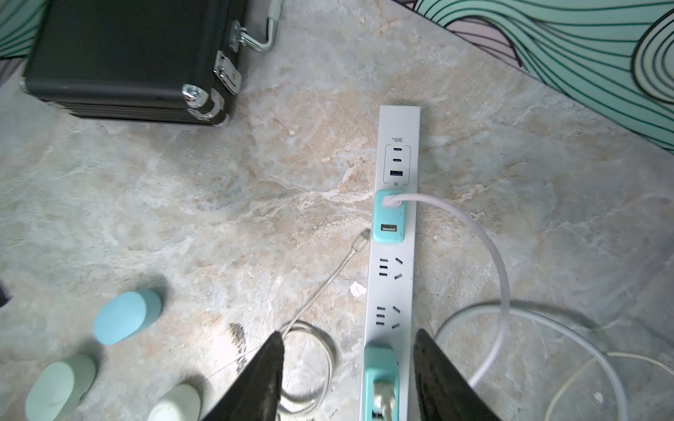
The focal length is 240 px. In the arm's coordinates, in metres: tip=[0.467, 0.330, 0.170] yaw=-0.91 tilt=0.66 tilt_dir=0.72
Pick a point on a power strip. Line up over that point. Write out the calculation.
Power strip: pixel (399, 124)
Spot straight below the gripper: (351, 289)
Offset right in the image ≈ 0.050 m
Offset up in the image ≈ 0.162 m
Image right, in the arm's axes = (cos(yaw), sin(yaw)) = (cos(-0.91), sin(-0.91)) = (0.614, -0.790)
Image up, in the arm's axes = (-sin(yaw), cos(yaw)) = (0.790, 0.614)
Move = offset right * image right + offset up * image up = 0.050 * (0.614, -0.790) + 0.162 * (0.790, 0.614) = (0.159, 0.060) m
Goal = tip + move = (0.467, 0.330) + (0.159, 0.060) = (0.626, 0.390) m
Distance to move = sqrt(0.159^2 + 0.060^2) = 0.170 m
Lined up to begin with (within 0.02 m)? 0.170 >= 0.02, so no
